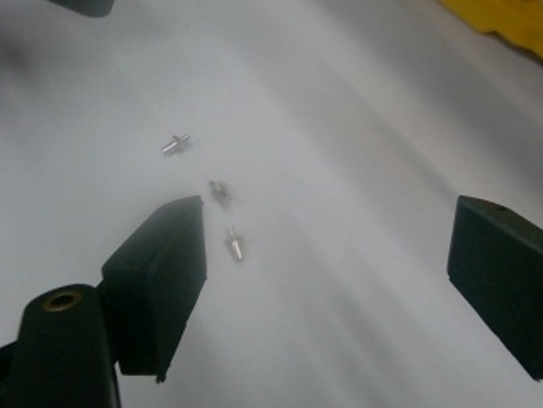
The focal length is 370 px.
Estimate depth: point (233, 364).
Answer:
about 157 mm
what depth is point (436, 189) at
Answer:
about 184 mm
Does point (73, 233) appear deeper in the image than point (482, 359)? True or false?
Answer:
true
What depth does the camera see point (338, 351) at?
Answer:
about 155 mm
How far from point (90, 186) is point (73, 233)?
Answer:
about 27 mm
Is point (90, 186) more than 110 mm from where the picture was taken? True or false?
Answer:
true
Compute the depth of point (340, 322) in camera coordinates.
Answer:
about 161 mm
